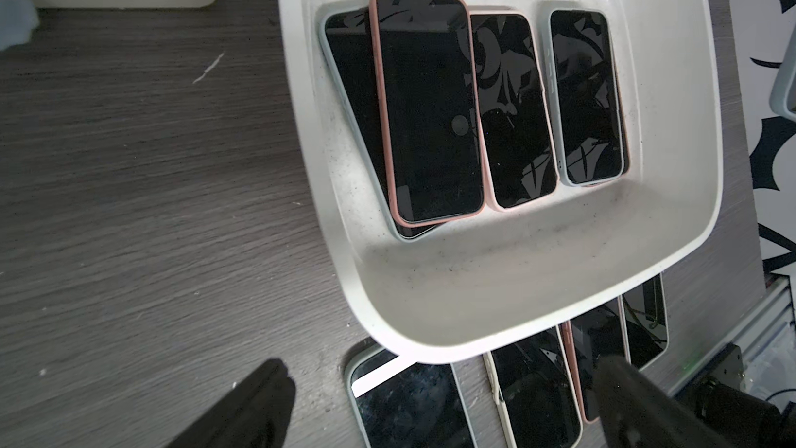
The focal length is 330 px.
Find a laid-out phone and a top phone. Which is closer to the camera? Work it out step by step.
Laid-out phone: at (407, 402), depth ~ 23.0 cm
Top phone: at (586, 108), depth ~ 30.3 cm
Comparison: 23.0 < 30.3
Closer to the camera: laid-out phone
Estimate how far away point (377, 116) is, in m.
0.216
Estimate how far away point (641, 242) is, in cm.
28.0
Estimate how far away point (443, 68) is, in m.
0.229
